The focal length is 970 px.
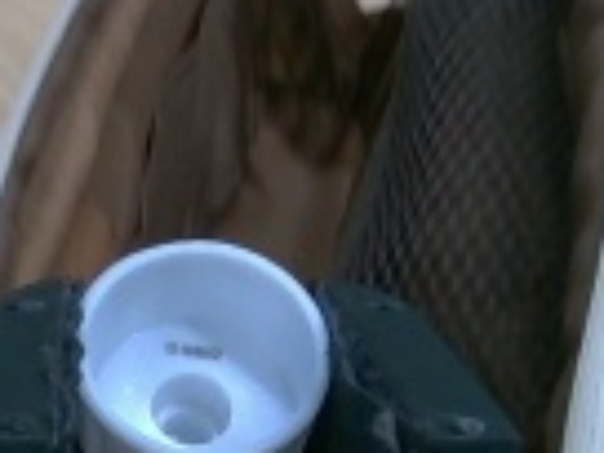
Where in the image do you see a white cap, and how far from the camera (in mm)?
[197,357], 96 mm

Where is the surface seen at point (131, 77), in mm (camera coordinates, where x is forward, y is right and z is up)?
(177, -31, 27)

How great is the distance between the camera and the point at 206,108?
233mm

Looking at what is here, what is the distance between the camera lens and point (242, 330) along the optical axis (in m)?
0.10

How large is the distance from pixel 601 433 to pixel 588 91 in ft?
0.20

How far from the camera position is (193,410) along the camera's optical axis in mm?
95

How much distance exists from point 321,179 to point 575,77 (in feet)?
0.37

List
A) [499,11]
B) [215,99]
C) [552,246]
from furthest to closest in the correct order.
1. [215,99]
2. [499,11]
3. [552,246]

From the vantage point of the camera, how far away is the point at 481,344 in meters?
0.17

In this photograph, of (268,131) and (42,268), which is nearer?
(42,268)

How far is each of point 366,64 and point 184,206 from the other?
0.07 m

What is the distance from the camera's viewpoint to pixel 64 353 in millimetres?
83

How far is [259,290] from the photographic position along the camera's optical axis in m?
0.10

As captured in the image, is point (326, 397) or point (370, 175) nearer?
point (326, 397)

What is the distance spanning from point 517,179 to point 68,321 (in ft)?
0.36

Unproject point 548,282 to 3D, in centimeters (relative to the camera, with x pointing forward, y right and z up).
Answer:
(16.7, 3.9, -0.9)

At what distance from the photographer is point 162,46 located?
201 millimetres

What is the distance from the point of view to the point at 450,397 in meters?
0.08
